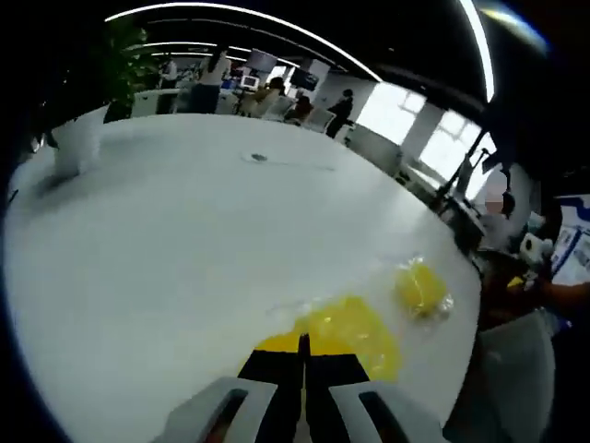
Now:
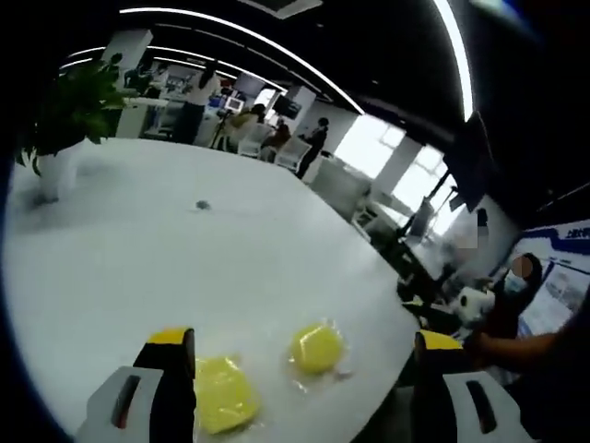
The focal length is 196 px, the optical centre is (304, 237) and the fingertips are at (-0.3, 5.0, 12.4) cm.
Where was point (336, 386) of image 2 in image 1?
[443, 324]
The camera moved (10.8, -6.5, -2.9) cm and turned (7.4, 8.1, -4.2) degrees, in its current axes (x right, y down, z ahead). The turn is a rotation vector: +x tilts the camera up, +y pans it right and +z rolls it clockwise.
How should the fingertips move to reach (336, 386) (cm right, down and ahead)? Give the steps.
Match in image 1: (443, 324)
Lens distortion: too large to triangulate
Estimated depth ≈ 25.2 cm
Right of the camera ≈ 5.3 cm
Down from the camera ≈ 24.6 cm
Offset = (right, down, depth) − fingertips = (5.3, 24.6, 25.2) − (-0.3, 5.0, 12.4) = (5.6, 19.6, 12.8) cm
If I closed now, would that point be between the fingertips? no
